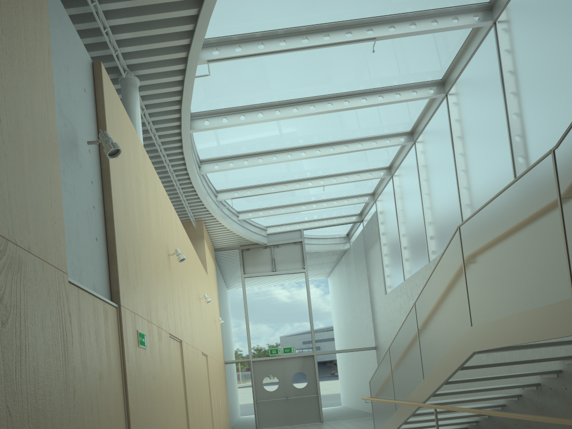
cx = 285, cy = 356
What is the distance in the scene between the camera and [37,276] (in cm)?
239

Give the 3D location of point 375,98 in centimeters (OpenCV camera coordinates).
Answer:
(154, -444, 816)

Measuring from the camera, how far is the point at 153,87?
6280 mm

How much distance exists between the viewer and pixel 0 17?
2269 mm

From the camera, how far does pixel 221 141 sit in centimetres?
898

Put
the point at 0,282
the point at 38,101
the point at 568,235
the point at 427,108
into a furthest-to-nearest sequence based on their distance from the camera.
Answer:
the point at 427,108
the point at 568,235
the point at 38,101
the point at 0,282

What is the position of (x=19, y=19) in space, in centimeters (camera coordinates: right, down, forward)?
(-139, -176, 247)

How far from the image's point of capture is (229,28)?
20.0 feet

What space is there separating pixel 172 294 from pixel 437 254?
5511mm

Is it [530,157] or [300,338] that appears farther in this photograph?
[300,338]

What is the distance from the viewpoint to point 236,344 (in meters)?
14.6

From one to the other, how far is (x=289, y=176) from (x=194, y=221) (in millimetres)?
2592

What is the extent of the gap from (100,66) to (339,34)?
12.6 ft

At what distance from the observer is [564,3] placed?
5.15 metres

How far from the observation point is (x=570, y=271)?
3.11 m

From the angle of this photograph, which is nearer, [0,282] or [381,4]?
[0,282]

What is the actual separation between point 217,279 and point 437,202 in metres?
7.47

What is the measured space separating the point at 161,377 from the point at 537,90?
5.62m

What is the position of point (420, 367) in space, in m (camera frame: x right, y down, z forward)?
(1.76, 0.14, 6.22)

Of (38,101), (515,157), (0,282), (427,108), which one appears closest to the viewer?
(0,282)

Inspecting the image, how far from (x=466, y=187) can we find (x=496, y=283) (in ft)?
14.8

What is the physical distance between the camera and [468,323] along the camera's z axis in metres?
4.67

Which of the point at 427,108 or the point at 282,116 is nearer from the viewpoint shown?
the point at 282,116
